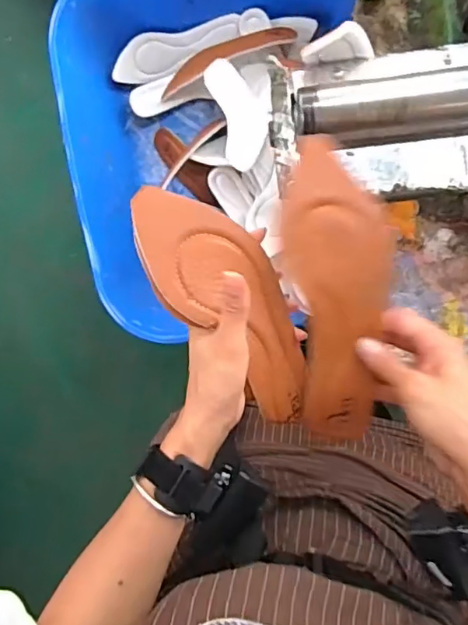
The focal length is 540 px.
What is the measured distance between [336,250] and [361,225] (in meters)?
0.025

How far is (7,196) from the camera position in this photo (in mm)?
1434

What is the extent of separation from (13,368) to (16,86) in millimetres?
741

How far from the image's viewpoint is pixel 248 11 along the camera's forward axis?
89.6 centimetres

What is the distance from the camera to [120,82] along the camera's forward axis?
90.2cm

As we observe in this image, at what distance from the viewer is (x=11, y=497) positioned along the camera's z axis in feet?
4.798

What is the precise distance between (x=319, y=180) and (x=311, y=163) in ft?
0.047

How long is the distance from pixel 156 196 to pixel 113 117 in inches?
23.91

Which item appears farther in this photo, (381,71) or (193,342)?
(381,71)

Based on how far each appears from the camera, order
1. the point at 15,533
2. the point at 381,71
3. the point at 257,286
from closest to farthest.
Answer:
1. the point at 257,286
2. the point at 381,71
3. the point at 15,533

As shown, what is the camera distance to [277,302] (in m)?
0.417

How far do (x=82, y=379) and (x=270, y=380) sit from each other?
1.205 m

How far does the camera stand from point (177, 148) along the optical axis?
37.37 inches

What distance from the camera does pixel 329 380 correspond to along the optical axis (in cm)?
43.0

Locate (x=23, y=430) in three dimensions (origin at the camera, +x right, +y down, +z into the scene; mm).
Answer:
(-579, 322, 1472)

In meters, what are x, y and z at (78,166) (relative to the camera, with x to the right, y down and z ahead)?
(-0.239, -0.223, 0.819)

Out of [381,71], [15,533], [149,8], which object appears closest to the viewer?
[381,71]

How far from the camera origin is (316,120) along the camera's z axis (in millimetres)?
415

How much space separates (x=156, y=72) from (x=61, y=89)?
186 millimetres

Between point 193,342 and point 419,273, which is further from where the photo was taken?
point 419,273

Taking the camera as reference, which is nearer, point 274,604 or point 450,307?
point 274,604

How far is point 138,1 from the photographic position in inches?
32.91

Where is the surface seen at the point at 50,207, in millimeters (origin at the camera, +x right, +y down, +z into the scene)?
(-490, -281, 1425)
